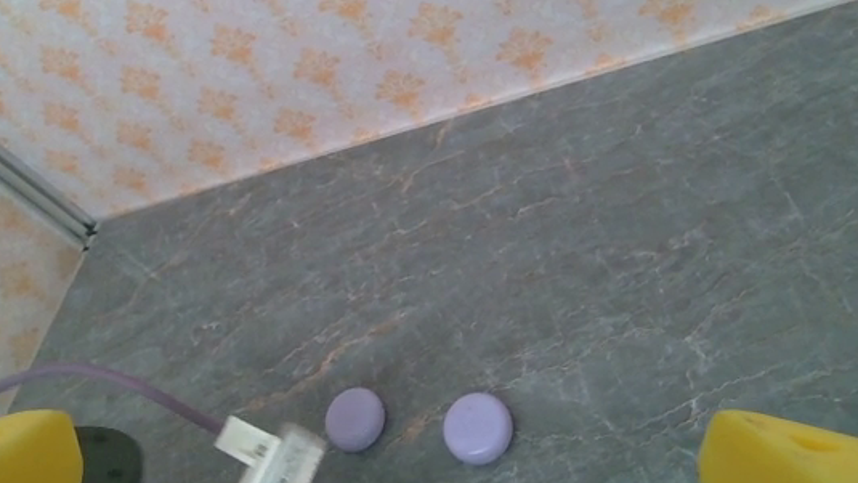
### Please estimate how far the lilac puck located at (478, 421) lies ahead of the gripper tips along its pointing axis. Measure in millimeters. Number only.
256

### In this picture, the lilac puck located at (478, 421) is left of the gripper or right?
right

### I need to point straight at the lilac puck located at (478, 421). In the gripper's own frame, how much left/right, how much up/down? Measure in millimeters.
right by 64 and down by 254

